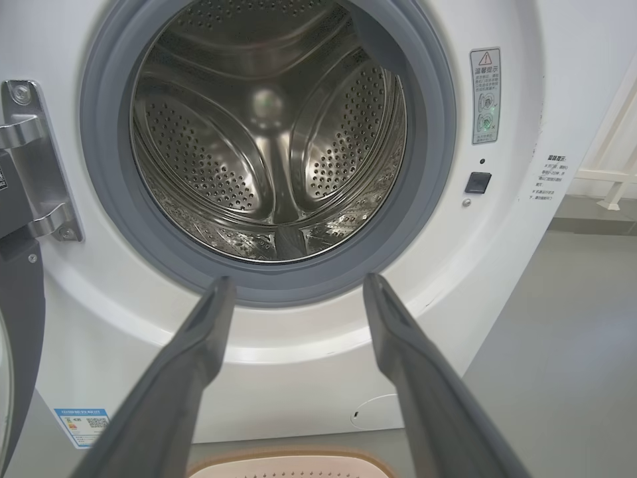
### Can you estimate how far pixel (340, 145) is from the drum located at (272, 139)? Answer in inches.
5.1

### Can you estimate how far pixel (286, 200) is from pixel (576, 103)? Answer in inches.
18.8

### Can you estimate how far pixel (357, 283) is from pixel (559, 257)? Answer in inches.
41.8

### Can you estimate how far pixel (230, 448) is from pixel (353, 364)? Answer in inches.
9.6

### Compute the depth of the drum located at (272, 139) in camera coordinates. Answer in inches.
23.7

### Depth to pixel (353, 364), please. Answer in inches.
16.7

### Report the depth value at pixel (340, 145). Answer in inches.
23.4

